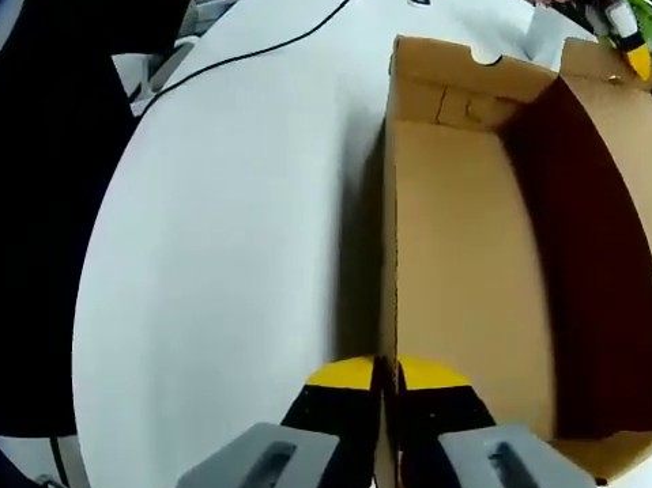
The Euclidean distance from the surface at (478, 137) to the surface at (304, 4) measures 46.0 cm.
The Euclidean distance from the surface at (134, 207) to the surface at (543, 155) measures 37.2 cm.
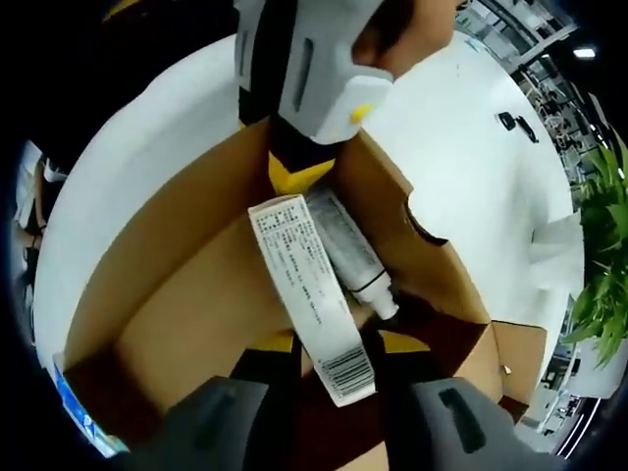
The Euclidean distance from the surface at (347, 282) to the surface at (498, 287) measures 24.8 cm.
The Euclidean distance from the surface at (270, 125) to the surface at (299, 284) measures 7.4 cm.
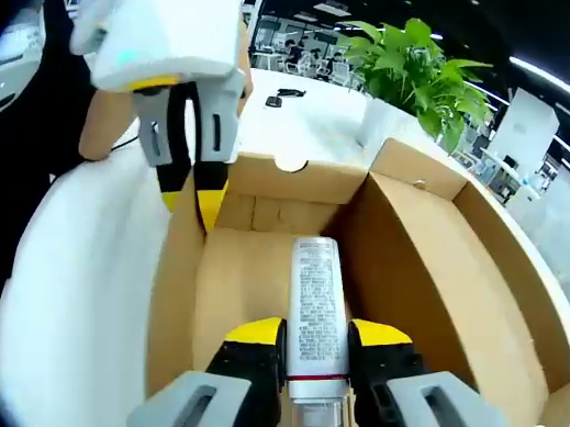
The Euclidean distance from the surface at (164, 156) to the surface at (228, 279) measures 11.9 cm.
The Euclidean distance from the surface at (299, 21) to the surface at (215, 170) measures 631.9 cm.
